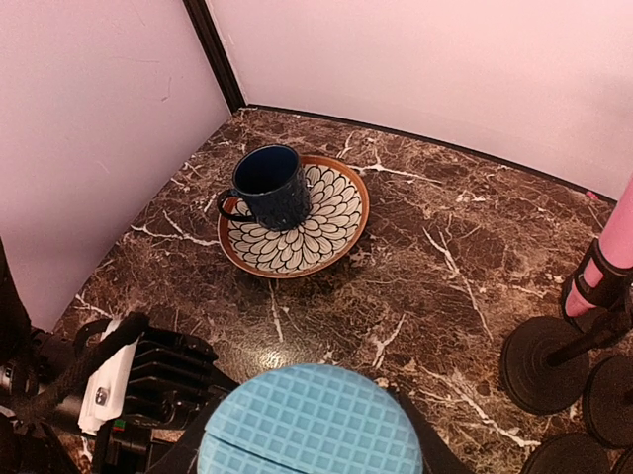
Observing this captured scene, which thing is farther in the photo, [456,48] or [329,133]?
[329,133]

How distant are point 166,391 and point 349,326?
29.6 cm

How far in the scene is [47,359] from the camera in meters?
0.139

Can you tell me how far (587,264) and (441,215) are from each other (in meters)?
0.260

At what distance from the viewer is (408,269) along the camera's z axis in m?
0.399

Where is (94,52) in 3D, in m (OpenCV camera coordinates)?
(-0.351, -0.305, 0.424)

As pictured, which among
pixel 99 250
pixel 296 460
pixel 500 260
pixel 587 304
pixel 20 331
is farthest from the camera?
pixel 99 250

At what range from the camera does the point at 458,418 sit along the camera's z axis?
28.8cm

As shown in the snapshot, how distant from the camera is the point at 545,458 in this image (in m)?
0.227

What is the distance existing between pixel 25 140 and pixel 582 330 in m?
0.790

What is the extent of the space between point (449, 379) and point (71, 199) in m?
0.618

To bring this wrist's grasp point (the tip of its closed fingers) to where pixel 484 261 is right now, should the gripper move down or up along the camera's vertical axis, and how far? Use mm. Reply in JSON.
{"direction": "up", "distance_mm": 23}

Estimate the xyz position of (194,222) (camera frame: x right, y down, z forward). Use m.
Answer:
(-0.181, -0.024, 0.521)

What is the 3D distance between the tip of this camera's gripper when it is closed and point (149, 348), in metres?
0.059

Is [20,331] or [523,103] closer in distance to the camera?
[20,331]

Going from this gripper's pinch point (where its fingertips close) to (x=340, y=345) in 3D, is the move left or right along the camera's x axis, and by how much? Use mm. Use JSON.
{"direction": "right", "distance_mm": 36}

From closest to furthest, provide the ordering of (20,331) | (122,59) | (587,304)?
(20,331)
(587,304)
(122,59)

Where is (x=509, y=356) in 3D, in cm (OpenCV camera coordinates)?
(21.1, 12.4, 29.6)

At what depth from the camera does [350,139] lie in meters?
0.556

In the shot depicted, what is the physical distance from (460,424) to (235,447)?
30.4cm

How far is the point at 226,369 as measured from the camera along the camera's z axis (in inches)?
14.63

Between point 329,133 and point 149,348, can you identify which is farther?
point 329,133

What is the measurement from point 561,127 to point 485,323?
307 millimetres

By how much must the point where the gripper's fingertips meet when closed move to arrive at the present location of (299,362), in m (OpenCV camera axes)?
(-0.010, 0.091, 0.276)

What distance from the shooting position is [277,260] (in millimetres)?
433

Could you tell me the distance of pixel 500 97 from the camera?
1.333 feet

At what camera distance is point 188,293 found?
44.5cm
